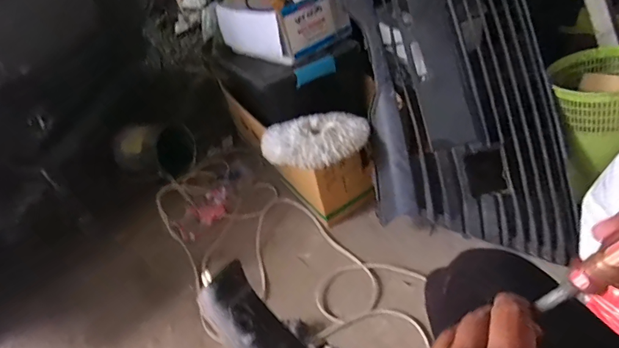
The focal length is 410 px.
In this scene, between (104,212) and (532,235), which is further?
(104,212)

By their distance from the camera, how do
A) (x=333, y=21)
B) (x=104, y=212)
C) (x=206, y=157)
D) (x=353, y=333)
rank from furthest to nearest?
(x=206, y=157)
(x=104, y=212)
(x=333, y=21)
(x=353, y=333)

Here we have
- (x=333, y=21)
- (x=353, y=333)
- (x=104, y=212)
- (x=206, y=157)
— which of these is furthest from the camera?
(x=206, y=157)

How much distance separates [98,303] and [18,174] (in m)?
0.37

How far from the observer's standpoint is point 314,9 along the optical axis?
3.129 feet

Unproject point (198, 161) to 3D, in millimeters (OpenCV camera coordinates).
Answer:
(-342, -39, 1257)

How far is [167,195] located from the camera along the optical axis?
3.674ft

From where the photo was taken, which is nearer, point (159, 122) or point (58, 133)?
point (58, 133)

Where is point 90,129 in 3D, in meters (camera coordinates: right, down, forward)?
(-0.597, -0.121, 1.110)

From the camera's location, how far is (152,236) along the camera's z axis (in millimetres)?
1157

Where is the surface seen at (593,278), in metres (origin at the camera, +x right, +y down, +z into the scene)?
(0.142, 0.052, 0.203)

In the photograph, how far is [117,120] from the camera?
114.9 cm

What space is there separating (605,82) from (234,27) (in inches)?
33.44

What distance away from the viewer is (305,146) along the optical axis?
2.745ft

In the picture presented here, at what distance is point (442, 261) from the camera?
87.6 cm

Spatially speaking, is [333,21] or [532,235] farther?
[333,21]

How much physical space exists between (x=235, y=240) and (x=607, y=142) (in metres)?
0.81

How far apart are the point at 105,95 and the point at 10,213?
37.8cm

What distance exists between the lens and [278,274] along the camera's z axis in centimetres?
93.6

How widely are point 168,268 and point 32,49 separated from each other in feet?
2.09

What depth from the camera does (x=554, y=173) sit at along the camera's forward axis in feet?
2.68

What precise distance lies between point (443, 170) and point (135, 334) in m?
0.78

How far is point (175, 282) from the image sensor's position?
102.2 centimetres
